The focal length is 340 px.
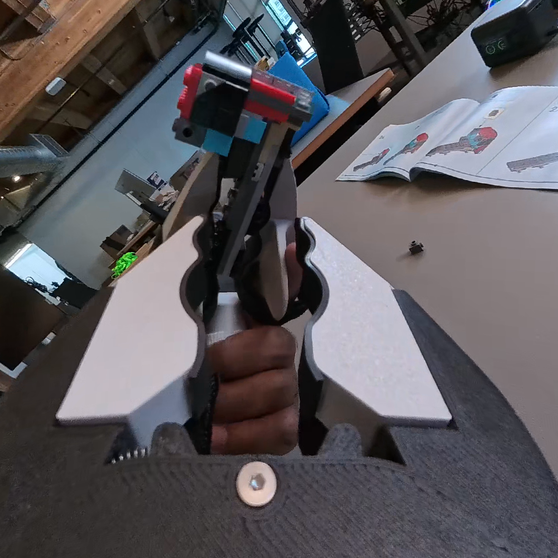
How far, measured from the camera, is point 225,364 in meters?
0.175

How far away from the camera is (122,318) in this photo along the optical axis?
8.2 centimetres

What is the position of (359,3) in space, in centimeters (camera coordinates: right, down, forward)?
(56.5, -199.4, 233.4)

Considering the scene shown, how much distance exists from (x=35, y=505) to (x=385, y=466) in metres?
0.053

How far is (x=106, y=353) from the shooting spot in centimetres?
7.3

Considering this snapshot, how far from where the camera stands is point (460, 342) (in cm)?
23.2

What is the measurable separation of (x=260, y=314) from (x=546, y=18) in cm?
50.9

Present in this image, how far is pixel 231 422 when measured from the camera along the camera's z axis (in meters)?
0.178

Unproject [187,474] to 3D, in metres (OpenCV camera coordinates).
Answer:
(-0.014, 0.029, 0.053)

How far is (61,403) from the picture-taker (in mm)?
64

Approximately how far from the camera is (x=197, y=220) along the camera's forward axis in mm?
121

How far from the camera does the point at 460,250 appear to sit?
0.286 metres

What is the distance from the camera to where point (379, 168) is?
0.462 metres

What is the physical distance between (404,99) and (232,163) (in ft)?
2.076

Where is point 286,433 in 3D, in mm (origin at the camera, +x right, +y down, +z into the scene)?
(2, 77, 180)
